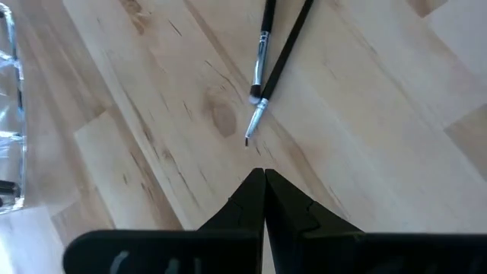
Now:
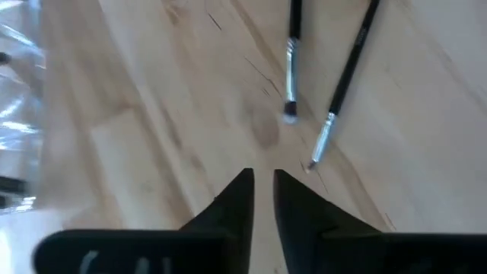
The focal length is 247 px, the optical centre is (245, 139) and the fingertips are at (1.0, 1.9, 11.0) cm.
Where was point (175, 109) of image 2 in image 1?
[146, 109]
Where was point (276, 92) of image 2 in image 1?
[232, 87]
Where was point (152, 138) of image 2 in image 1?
[128, 136]
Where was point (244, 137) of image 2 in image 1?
[207, 129]
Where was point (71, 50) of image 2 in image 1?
[47, 61]
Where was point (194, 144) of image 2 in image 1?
[164, 138]
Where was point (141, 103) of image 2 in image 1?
[115, 105]
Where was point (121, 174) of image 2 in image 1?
[103, 171]
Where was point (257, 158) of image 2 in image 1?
[220, 146]
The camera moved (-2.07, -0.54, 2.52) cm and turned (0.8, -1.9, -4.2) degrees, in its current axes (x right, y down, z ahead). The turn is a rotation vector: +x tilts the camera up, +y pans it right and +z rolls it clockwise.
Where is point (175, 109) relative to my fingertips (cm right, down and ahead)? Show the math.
In image 1: (146, 109)
Lens distortion: small
With the camera's turn undone = (146, 109) rotated by (-0.8, 1.9, 4.2) degrees = (158, 106)
Shift in x = 158 - 175 = -17 px
Pixels from centre = 158 - 245 = -87 px
Depth = (focal length * move right - pixels from centre * move ahead) / shift = (247 * (-2.07) - (-87) * 2.52) / (-17) = (-511.29 - (-219.24)) / (-17) = -292.05 / (-17) = 17.2 cm
Right of the camera = (x - centre x) * depth / focal length = (175 - 245) * 17.2 / 247 = -4.9 cm
Down from the camera = (y - centre y) * depth / focal length = (109 - 139) * 17.2 / 247 = -2.1 cm
Offset = (right, down, depth) - fingertips = (-4.9, -2.1, 17.2) - (1.0, 1.9, 11.0) = (-5.9, -4.0, 6.2) cm
Between the fingers? no
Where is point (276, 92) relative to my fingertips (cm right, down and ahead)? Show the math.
In image 1: (232, 87)
Lens distortion: small
With the camera's turn undone = (232, 87) rotated by (-0.8, 1.9, 4.2) degrees = (244, 90)
Shift in x = 244 - 276 = -32 px
Pixels from centre = 244 - 245 = -1 px
Depth = (focal length * move right - pixels from centre * move ahead) / shift = (247 * (-2.07) - (-1) * 2.52) / (-32) = (-511.29 - (-2.52)) / (-32) = -508.77 / (-32) = 15.9 cm
Right of the camera = (x - centre x) * depth / focal length = (276 - 245) * 15.9 / 247 = 2.0 cm
Down from the camera = (y - centre y) * depth / focal length = (92 - 139) * 15.9 / 247 = -3.0 cm
Offset = (right, down, depth) - fingertips = (2.0, -3.0, 15.9) - (1.0, 1.9, 11.0) = (1.0, -4.9, 4.9) cm
Between the fingers? no
